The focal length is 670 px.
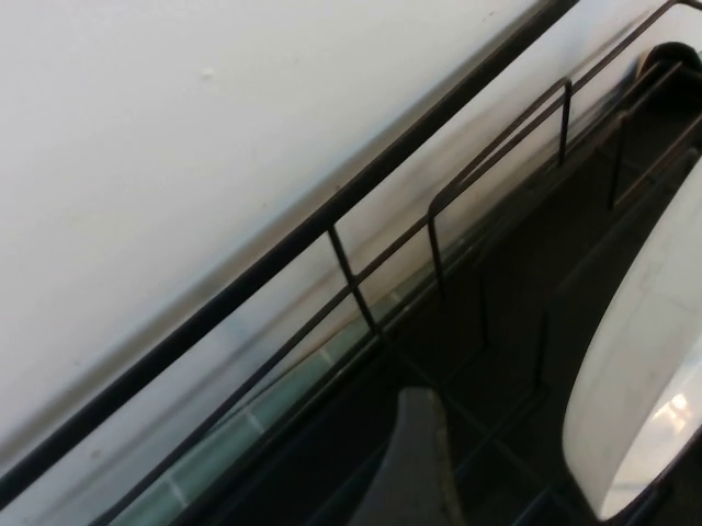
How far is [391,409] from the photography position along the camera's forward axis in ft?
1.040

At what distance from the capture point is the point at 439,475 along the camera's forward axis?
8.5 cm

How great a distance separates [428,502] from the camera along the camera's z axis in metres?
0.079

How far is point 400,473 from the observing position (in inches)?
3.35

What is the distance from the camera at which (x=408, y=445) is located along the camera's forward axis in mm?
92

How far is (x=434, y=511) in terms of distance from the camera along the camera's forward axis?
0.253 feet

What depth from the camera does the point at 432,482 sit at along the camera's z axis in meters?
0.083

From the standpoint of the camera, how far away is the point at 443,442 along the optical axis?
3.71 inches
